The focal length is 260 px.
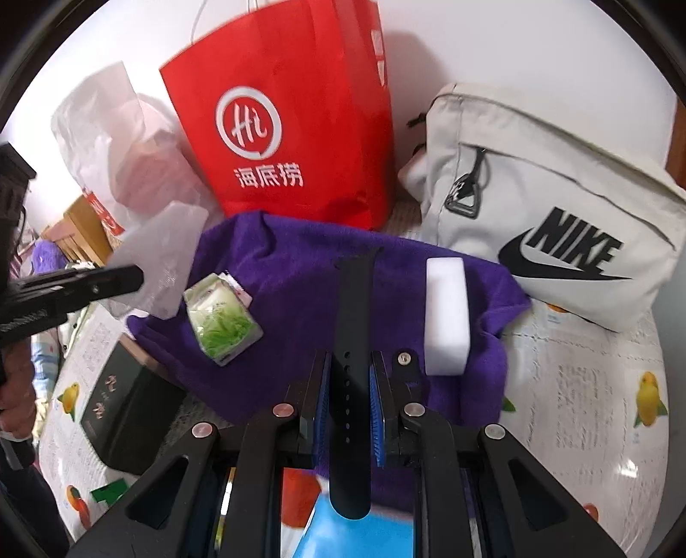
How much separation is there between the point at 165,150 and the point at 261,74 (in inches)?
8.71

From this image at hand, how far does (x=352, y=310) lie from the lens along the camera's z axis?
0.127m

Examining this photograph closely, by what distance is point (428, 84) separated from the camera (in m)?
0.237

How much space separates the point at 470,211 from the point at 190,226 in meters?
0.224

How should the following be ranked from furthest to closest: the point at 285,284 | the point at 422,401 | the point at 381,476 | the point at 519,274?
the point at 285,284
the point at 519,274
the point at 422,401
the point at 381,476

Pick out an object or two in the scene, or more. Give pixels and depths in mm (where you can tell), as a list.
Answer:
- beige Nike pouch bag [553, 210]: 160 mm
- green snack packet [221, 318]: 224 mm
- purple towel [292, 275]: 282 mm
- white sponge block [446, 318]: 166 mm
- blue tissue pack [365, 537]
- dark green box [124, 412]

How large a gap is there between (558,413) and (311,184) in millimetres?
317

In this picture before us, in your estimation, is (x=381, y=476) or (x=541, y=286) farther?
(x=541, y=286)

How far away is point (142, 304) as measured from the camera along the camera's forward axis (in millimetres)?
155

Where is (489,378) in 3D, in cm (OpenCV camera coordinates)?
(9.9, 6.0, 15.9)

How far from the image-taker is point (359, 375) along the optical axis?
4.32 inches

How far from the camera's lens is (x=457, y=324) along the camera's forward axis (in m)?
0.160

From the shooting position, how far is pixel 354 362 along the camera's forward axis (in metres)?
0.113

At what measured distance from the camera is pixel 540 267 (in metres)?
0.187

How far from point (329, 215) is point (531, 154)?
0.692ft

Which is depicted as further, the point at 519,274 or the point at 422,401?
the point at 519,274

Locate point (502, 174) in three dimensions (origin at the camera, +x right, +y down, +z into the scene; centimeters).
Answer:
(12.8, -9.8, 17.7)

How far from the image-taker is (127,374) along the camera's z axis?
6.43 inches
